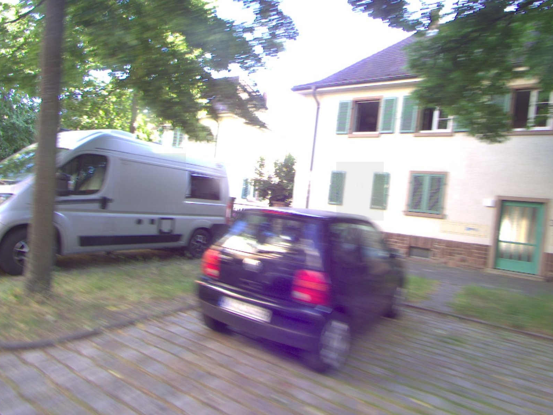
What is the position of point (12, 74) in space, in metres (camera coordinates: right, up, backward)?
(-3.48, 1.68, -4.73)

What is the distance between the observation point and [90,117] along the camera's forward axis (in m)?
14.2

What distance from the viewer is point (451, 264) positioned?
1128 centimetres

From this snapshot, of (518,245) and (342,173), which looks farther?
(342,173)

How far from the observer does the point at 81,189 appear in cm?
667

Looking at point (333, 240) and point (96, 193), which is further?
point (96, 193)

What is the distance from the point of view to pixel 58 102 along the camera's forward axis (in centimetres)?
384

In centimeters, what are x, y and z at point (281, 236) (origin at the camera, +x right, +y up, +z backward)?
(6, -34, -414)

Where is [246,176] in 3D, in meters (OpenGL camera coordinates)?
(-1.92, 1.89, -22.23)

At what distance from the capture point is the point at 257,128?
19.6ft

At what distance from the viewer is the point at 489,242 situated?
10770 mm

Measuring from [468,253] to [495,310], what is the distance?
6219 mm

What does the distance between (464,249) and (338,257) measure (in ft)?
31.7

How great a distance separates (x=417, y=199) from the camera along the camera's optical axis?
12.1 meters

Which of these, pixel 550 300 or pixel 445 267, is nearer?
pixel 550 300

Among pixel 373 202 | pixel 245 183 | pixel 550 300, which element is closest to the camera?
pixel 550 300

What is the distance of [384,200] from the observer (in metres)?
12.7

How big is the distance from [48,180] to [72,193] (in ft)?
6.79

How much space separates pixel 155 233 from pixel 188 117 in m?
2.79

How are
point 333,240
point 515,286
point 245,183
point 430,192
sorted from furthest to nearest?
point 245,183 → point 430,192 → point 515,286 → point 333,240

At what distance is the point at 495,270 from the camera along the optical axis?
1042 cm

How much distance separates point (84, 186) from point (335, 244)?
552cm

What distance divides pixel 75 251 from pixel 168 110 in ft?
9.34
